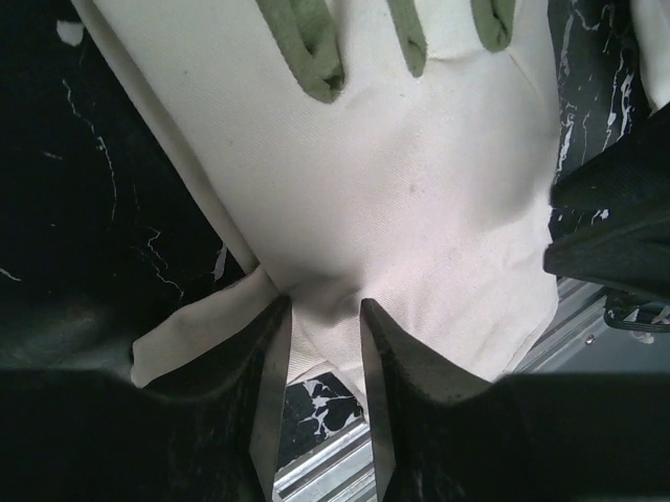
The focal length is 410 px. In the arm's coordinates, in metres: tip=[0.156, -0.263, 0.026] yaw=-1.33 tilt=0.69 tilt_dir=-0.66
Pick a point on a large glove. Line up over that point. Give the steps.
Large glove: at (373, 138)
Going straight down, the gripper lands at: (324, 306)
Offset right in the picture ≈ 0.018 m
Offset up in the picture ≈ 0.057 m
Picture right, in the arm's axes = (cos(yaw), sin(yaw)) = (cos(-1.33), sin(-1.33)) = (0.238, -0.971)
Picture up, in the arm's axes = (-sin(yaw), cos(yaw)) = (0.971, 0.238)
Move = offset right × picture right + offset up × picture up = 0.018 × (0.238, -0.971) + 0.057 × (0.971, 0.238) = (0.060, -0.004) m
Goal = tip + move = (0.156, -0.263) + (0.060, -0.004) = (0.216, -0.267) m
Distance to move = √(0.060² + (-0.004)²) = 0.060 m
Lined up to begin with (within 0.02 m)? 0.060 ≥ 0.02, so no
